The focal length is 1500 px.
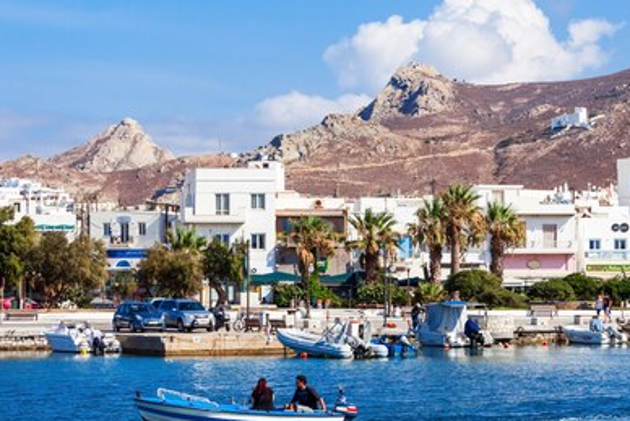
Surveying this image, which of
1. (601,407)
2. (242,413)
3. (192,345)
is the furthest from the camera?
(192,345)

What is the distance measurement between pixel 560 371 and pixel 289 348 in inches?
594

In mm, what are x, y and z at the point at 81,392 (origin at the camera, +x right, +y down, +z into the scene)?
(-9494, 7412, 60935)

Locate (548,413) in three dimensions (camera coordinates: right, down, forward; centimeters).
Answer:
(848, 739, 5469)

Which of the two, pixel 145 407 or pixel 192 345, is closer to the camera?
pixel 145 407

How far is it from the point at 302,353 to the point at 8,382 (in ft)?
62.0

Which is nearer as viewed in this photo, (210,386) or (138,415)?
(138,415)

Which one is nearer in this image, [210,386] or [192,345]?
[210,386]

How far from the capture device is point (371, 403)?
187ft

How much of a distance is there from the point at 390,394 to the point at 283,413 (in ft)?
44.8

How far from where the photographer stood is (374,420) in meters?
52.3

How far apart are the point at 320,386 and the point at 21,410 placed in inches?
562

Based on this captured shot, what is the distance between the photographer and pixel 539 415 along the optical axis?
5412 cm

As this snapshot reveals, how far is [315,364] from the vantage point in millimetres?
74883

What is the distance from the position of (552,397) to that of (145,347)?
26798 mm

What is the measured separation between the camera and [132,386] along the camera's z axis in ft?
209

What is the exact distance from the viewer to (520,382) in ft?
217

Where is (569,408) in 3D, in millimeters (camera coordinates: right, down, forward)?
(9511, 7417, 56233)

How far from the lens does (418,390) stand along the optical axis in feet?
204

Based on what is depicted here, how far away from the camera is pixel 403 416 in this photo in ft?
175

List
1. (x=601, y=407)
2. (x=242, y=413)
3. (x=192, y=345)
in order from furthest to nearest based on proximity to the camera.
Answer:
(x=192, y=345) → (x=601, y=407) → (x=242, y=413)

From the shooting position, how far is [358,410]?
54.3 meters

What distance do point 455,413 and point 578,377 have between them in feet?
53.0
